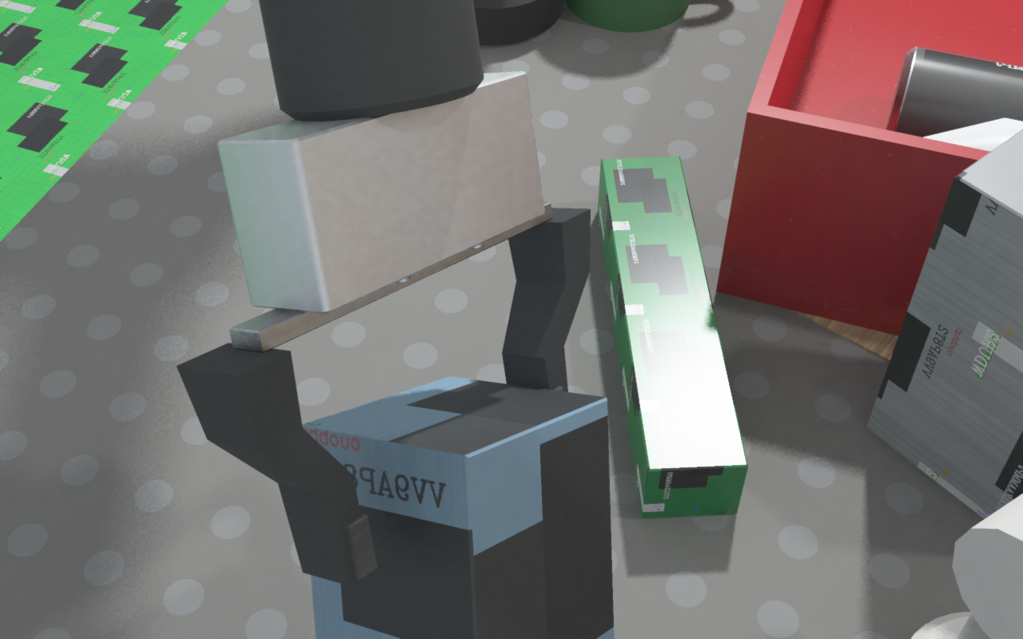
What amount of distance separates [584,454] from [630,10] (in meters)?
0.481

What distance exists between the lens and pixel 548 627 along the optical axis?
0.372 meters

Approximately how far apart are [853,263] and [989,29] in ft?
0.969

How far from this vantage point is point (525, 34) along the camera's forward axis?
2.591 feet

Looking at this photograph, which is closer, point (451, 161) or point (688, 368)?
point (451, 161)

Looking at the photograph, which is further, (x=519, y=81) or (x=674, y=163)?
(x=674, y=163)

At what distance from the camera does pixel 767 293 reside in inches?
24.87

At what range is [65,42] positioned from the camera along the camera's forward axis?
6.977ft

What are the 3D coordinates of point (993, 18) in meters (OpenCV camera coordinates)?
(0.319, -0.200, 0.804)

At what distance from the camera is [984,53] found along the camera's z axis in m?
0.778

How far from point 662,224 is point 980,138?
0.558ft

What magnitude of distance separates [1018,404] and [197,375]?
1.132 ft

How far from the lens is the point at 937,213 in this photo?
55.9 cm

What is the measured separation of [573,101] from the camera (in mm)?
755

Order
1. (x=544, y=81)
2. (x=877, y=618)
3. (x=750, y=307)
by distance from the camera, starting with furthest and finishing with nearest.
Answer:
(x=544, y=81) → (x=750, y=307) → (x=877, y=618)

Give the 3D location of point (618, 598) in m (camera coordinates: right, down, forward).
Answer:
(0.047, 0.121, 0.524)

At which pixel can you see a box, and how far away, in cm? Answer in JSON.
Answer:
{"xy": [668, 343], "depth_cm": 57.0}

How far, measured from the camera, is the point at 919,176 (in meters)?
0.548
